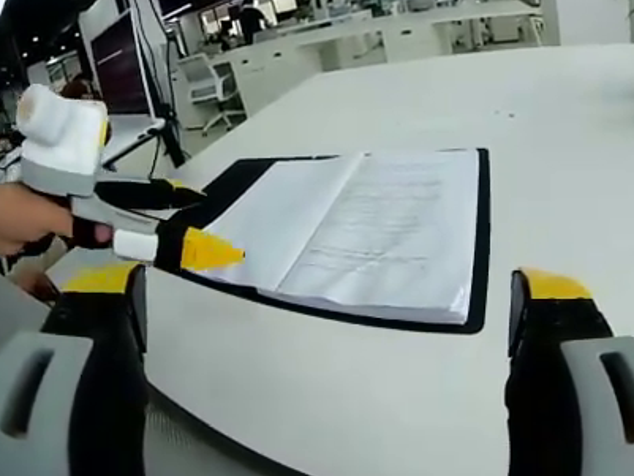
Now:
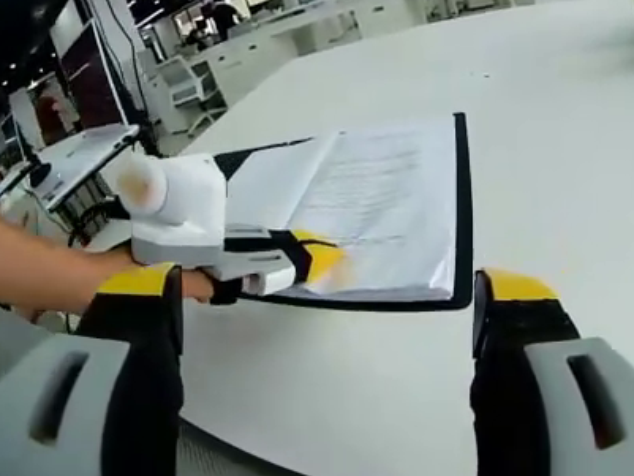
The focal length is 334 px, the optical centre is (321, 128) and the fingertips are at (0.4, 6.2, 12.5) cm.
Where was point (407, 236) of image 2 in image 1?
[429, 259]
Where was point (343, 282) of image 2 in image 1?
[366, 297]
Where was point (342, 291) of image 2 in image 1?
[364, 306]
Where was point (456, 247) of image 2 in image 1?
[472, 277]
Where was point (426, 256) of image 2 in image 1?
[445, 282]
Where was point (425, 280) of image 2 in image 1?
[444, 304]
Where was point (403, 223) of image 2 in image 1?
[426, 248]
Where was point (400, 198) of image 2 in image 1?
[423, 224]
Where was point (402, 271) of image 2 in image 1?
[423, 292]
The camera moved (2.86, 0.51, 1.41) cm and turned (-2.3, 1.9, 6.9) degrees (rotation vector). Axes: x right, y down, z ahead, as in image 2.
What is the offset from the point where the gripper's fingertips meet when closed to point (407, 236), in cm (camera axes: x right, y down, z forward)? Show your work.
Match in image 1: (429, 259)
Lens distortion: too large to triangulate
Depth by eye ≈ 28.4 cm
Right of the camera ≈ 7.7 cm
Down from the camera ≈ 9.7 cm
Offset = (right, down, depth) - fingertips = (7.7, 9.7, 28.4) - (0.4, 6.2, 12.5) = (7.3, 3.5, 15.9) cm
Would closing now pinch that exact spot? no
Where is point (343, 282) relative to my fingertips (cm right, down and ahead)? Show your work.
Match in image 1: (366, 297)
Lens distortion: too large to triangulate
Depth by eye ≈ 26.3 cm
Right of the camera ≈ 1.9 cm
Down from the camera ≈ 13.1 cm
Offset = (right, down, depth) - fingertips = (1.9, 13.1, 26.3) - (0.4, 6.2, 12.5) = (1.5, 6.9, 13.8) cm
Would closing now pinch that exact spot? no
